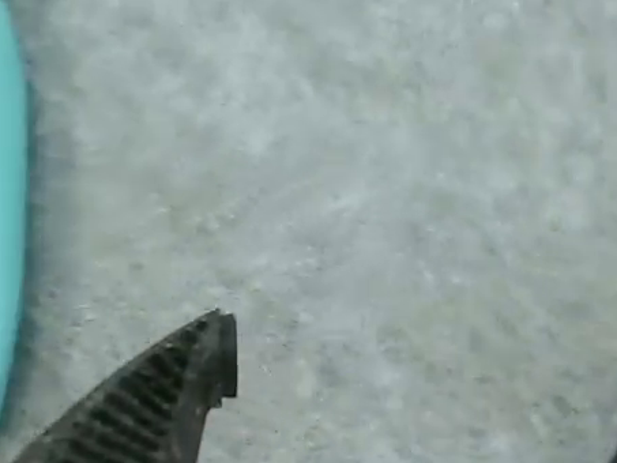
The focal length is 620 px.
Looking at this photo, what's the depth of the surface at [132, 286], in metres? Tell me briefly.
Around 0.208 m.
Camera-to-surface at [255, 372] range, in metres? Tell me briefly.
Its depth is about 0.216 m.
what depth is the surface at [3, 289] at
Use metres. Tell me briefly.
Its depth is about 0.202 m.
